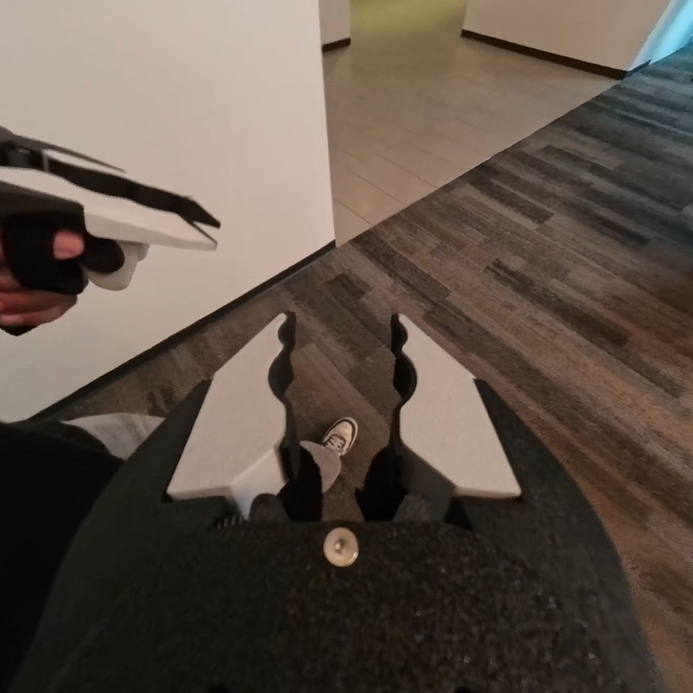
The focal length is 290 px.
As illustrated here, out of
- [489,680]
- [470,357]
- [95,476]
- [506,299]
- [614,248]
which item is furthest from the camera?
[614,248]

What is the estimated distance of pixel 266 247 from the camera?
1.414 meters

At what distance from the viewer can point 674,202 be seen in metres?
1.919

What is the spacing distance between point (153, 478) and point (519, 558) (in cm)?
7.5

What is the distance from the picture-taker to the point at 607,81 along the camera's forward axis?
2.927 metres

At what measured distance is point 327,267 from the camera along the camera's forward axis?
66.50 inches

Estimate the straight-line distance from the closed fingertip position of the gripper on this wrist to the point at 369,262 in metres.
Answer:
1.627

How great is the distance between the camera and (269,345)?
0.357 ft

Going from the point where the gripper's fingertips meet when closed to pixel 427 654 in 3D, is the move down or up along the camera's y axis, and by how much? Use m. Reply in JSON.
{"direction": "down", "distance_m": 0.056}

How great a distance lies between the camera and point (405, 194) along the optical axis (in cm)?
202.6

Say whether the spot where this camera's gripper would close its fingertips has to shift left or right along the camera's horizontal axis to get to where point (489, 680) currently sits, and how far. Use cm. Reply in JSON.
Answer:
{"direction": "right", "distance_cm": 1.9}

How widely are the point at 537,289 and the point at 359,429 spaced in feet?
4.060

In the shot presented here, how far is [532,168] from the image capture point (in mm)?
2158

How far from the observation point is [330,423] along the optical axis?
1226 mm

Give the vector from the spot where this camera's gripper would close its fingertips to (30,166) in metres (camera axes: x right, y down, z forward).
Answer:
(-0.186, -0.091, 0.020)

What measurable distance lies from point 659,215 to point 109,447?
2898 millimetres

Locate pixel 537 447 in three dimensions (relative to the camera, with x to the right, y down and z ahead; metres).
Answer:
(0.047, 0.025, 0.071)

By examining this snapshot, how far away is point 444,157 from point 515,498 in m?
2.758

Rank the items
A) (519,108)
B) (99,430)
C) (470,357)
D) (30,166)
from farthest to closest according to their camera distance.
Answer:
(519,108) > (470,357) > (99,430) > (30,166)

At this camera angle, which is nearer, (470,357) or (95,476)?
(95,476)

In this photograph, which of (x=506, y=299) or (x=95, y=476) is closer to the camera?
(x=95, y=476)

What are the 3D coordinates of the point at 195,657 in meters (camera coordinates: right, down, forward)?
(-0.020, 0.041, 0.039)

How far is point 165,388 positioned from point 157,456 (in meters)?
1.485

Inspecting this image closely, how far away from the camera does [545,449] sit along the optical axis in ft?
0.232

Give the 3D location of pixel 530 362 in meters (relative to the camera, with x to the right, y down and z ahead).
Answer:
(0.857, 0.075, 1.352)

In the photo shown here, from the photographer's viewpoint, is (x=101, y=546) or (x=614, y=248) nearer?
(x=101, y=546)

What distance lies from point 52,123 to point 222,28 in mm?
519
